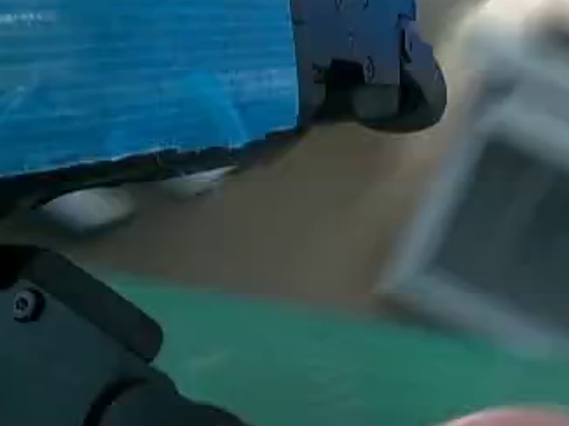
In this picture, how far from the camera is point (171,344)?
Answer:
40.9 centimetres
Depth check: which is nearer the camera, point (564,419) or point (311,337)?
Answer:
Point (564,419)
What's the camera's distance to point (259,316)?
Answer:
44.7 centimetres
